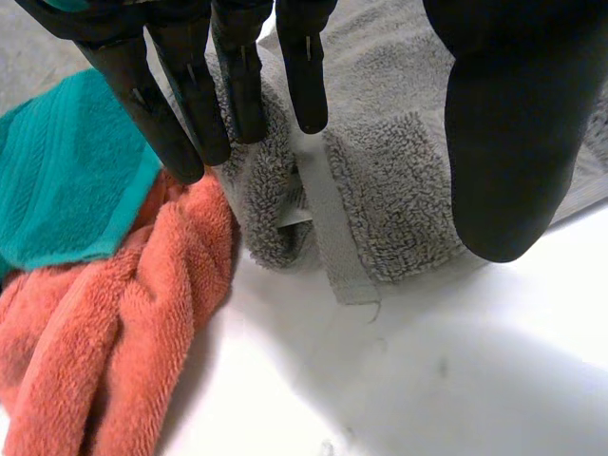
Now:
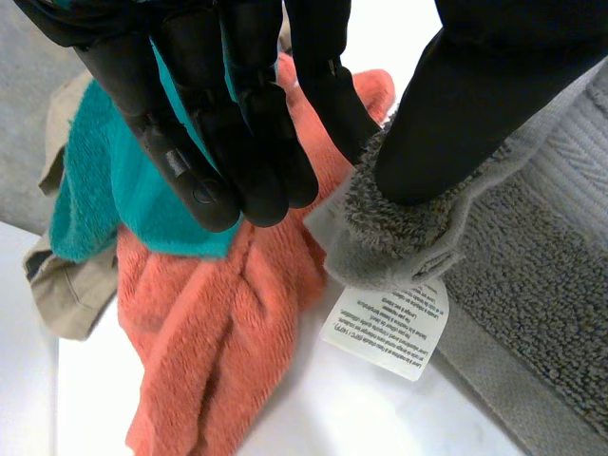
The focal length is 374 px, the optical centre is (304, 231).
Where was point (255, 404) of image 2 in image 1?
[149, 409]
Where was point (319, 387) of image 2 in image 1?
[225, 378]
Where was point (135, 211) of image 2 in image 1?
[17, 238]
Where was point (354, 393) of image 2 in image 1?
[262, 371]
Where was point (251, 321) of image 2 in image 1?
[139, 308]
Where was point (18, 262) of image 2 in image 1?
out of view
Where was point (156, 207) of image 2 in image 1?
[41, 230]
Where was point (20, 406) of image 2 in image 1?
out of view
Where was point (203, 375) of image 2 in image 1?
[85, 387]
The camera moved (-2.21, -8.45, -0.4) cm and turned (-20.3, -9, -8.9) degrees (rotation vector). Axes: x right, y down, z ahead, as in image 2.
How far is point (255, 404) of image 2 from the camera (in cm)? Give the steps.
Match in image 1: (149, 409)
Lens distortion: small
Corrected for the turn = (149, 409) rotated by (20.3, 9, 8.9) degrees = (212, 242)
Disparity in y = 242 - 404 = -162 px
Pixels from centre = 242 - 231 = 11 px
Depth = (focal length · move down - pixels from centre · move ahead) / disparity = (374 · (-8.45) - 11 · (-0.4)) / (-162) = (-3160.3 - (-4.4)) / (-162) = -3155.9 / (-162) = 19.5 cm
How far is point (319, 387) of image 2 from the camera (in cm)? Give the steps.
Match in image 1: (225, 378)
Lens distortion: small
Corrected for the turn = (225, 378) rotated by (20.3, 9, 8.9) degrees = (278, 229)
Disparity in y = 229 - 387 = -158 px
Pixels from centre = 229 - 231 = -2 px
Depth = (focal length · move down - pixels from centre · move ahead) / disparity = (374 · (-8.45) - (-2) · (-0.4)) / (-158) = (-3160.3 - 0.8) / (-158) = -3161.1 / (-158) = 20.0 cm
